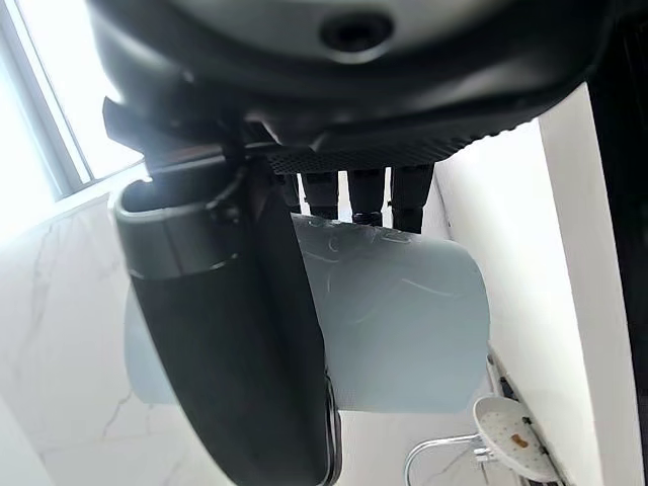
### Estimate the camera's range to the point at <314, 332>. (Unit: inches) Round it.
3

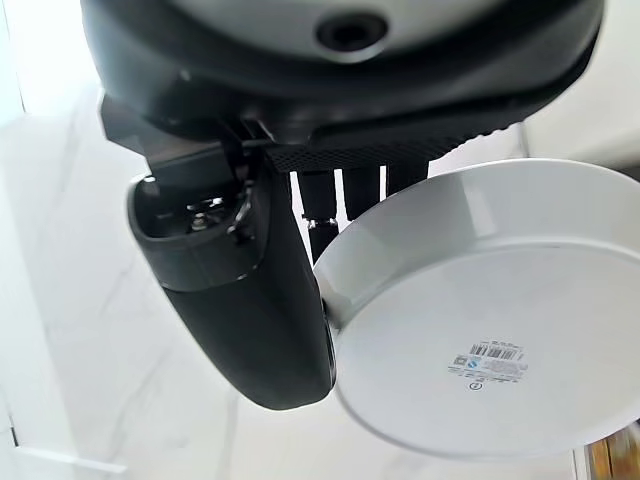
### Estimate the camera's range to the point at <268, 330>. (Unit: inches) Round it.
3

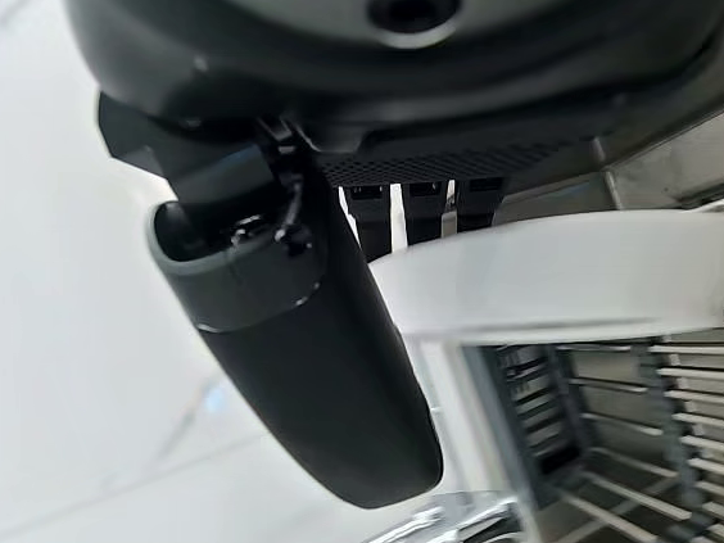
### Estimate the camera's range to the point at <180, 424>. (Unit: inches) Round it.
15

